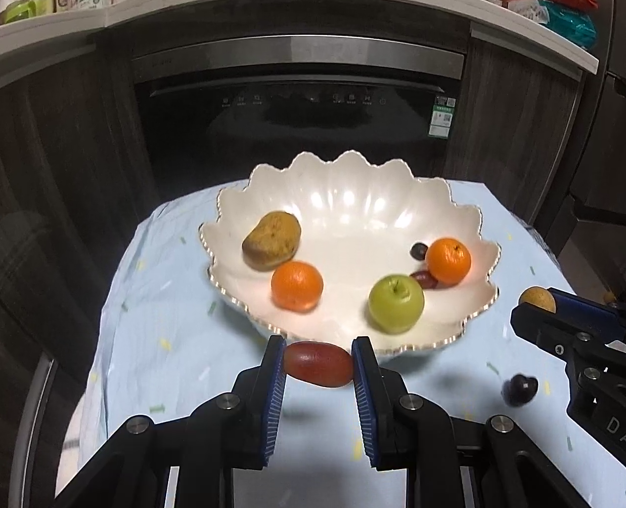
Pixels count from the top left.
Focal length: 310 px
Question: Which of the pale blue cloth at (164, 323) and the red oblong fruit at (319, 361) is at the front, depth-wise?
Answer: The red oblong fruit.

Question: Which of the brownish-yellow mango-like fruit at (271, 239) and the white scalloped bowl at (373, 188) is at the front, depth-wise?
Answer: The brownish-yellow mango-like fruit.

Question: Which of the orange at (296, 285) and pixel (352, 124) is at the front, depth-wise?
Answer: The orange at (296, 285).

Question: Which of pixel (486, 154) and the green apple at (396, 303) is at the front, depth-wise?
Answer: The green apple at (396, 303).

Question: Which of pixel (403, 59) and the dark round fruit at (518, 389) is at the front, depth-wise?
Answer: The dark round fruit at (518, 389).

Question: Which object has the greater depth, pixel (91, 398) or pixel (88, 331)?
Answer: Pixel (88, 331).

